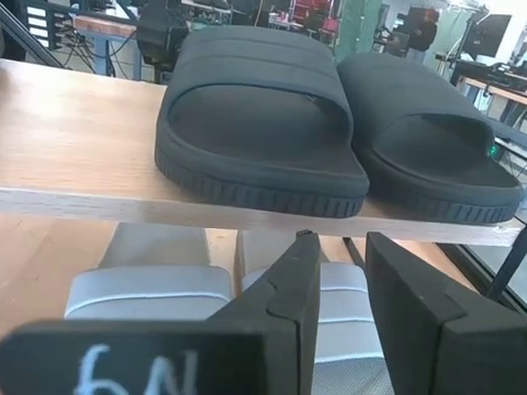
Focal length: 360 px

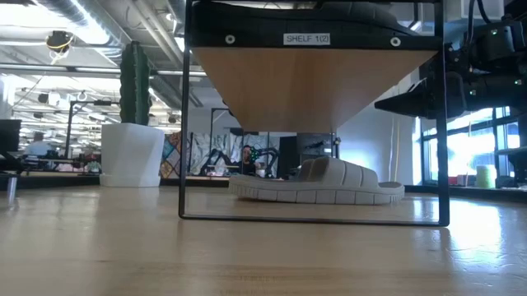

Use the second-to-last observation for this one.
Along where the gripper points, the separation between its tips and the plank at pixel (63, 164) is 4.8 centimeters.
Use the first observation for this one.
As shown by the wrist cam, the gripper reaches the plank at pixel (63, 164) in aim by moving up.
